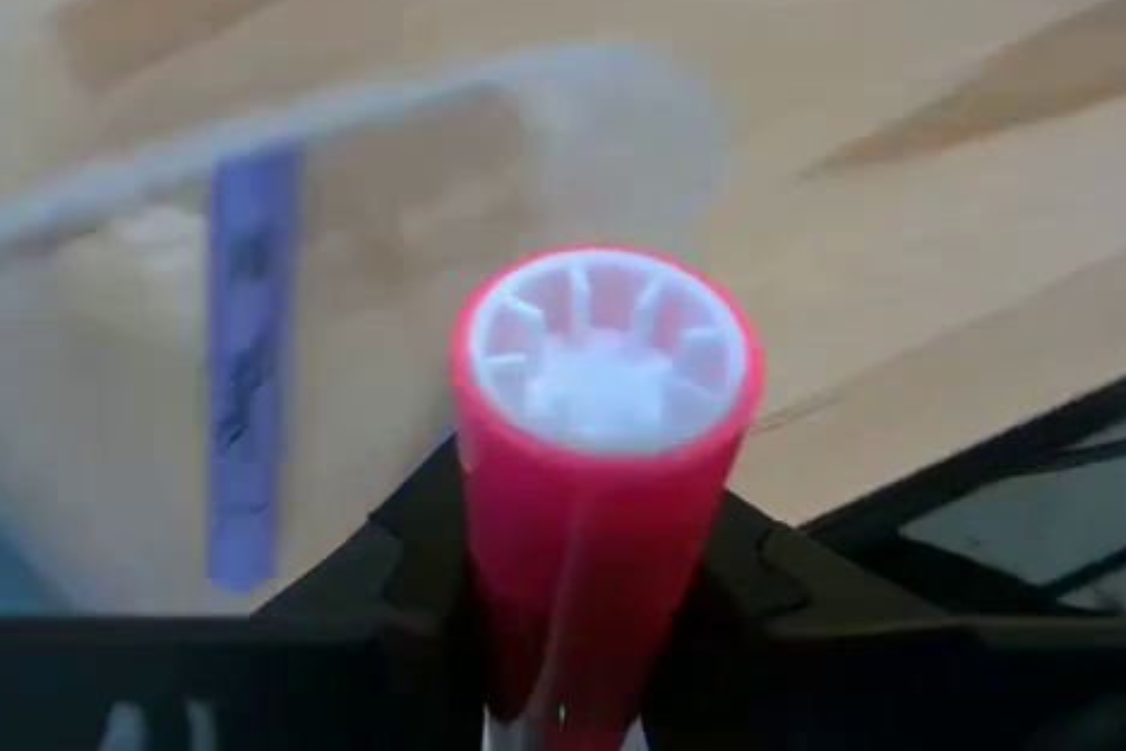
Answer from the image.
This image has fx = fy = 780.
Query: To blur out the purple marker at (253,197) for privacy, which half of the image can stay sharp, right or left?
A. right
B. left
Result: A
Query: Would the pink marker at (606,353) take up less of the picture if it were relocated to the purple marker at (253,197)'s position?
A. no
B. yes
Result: B
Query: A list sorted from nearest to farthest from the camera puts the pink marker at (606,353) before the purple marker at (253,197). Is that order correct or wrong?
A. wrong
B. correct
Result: B
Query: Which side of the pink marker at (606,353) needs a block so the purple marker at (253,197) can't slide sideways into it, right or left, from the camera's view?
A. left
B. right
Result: A
